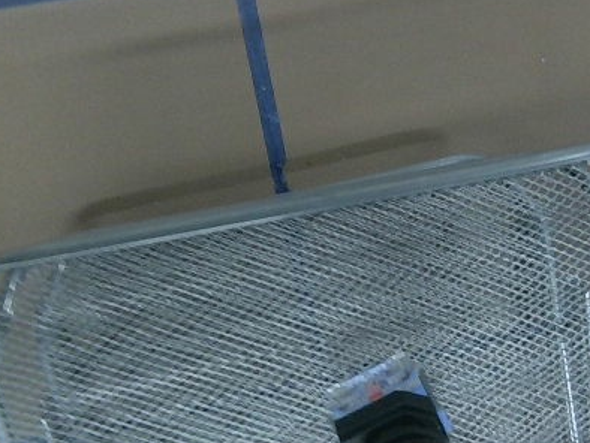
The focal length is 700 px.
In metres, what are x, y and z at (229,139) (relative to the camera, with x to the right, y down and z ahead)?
(-0.035, -0.044, 0.388)

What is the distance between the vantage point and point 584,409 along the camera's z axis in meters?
0.410

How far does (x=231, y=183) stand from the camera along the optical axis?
39.2 centimetres

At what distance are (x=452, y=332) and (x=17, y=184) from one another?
25.5cm

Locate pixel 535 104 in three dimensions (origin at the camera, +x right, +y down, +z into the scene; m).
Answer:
(0.137, -0.067, 0.395)

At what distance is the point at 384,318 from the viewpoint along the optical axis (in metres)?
0.396

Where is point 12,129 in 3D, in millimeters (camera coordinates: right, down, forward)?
(-148, -48, 381)

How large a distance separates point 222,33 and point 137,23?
0.144 feet

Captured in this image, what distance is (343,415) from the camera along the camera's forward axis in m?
0.245

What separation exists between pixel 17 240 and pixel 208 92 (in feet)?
0.434

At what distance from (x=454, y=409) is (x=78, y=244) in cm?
25.6

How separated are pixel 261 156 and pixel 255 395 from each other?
0.136 meters

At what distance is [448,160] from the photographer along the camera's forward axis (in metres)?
0.395

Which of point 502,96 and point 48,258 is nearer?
point 48,258

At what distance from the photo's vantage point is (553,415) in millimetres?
410

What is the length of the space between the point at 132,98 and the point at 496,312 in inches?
9.29

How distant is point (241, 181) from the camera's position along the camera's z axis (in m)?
0.393

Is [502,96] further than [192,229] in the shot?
Yes

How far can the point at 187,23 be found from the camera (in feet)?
1.236

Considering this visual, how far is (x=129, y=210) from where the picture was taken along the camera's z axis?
39.2 cm
